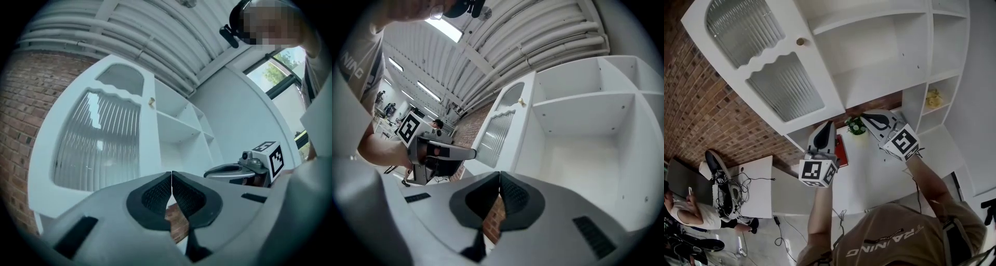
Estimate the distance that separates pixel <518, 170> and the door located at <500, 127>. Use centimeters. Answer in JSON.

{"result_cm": 19.2}

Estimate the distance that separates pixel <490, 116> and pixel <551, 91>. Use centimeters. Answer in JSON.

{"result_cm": 45.2}

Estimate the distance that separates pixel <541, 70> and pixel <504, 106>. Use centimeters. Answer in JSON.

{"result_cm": 93.0}

